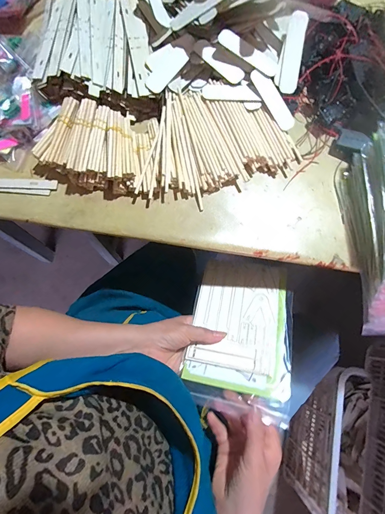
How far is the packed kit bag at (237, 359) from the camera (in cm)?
44.8
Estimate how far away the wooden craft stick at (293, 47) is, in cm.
44.4
